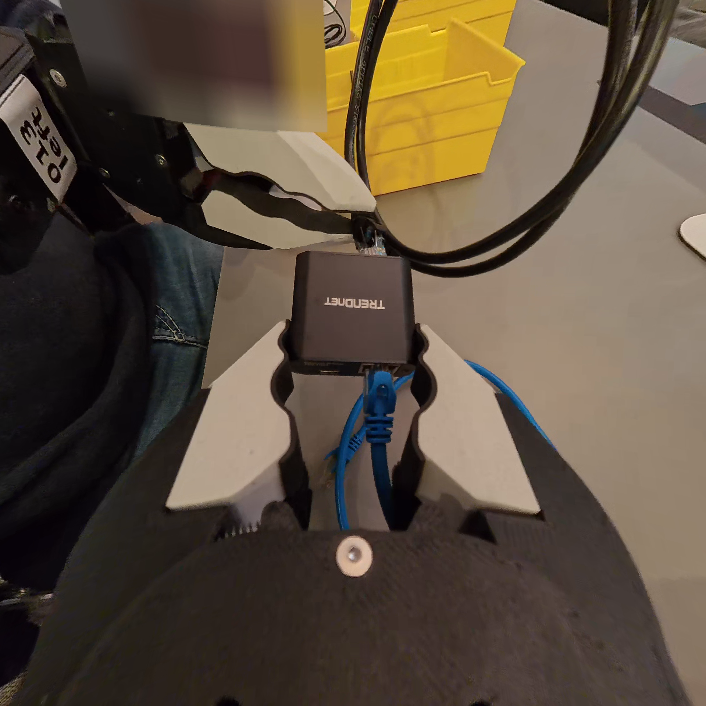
In camera coordinates, the spot at 631,482 has a depth of 179 mm.
In camera coordinates, the spot at 363,440 has a depth of 217 mm.
In camera coordinates, the spot at 356,410 has a depth of 216 mm.
In camera coordinates, the spot at 164,236 has a depth of 379 mm.
